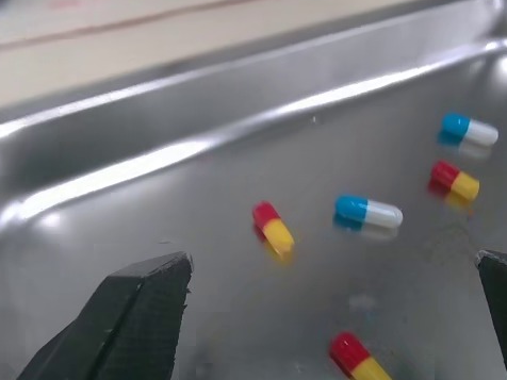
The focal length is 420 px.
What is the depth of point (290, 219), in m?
0.143
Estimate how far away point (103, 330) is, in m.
0.064
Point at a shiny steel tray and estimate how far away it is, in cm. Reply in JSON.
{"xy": [91, 181], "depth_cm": 14.7}
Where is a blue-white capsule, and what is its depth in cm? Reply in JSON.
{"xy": [460, 126], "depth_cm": 17.4}
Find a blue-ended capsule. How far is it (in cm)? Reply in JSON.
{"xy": [360, 210], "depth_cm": 14.3}
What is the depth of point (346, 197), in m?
0.145
